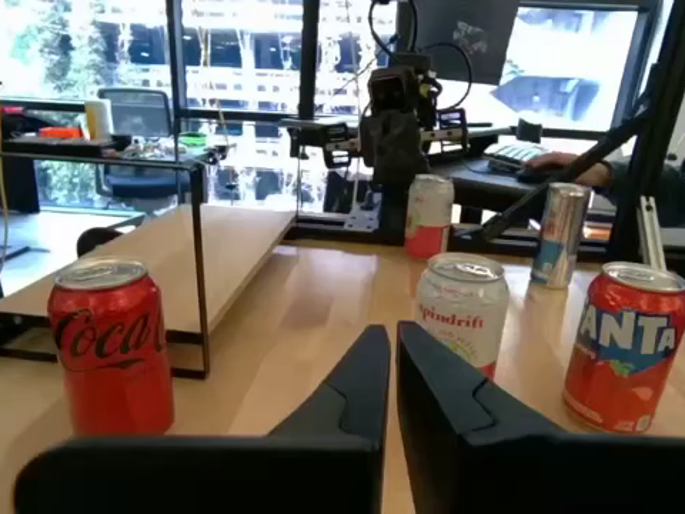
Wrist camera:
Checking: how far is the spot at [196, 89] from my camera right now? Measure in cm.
It's 317.7cm away.
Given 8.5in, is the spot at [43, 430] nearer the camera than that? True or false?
False
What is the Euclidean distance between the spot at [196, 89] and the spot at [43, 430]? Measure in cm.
roughly 322.9cm
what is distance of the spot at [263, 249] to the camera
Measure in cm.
Approximately 56.8cm.
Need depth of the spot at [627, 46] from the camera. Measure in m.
The depth is 3.051m.
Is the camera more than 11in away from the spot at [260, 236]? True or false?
True
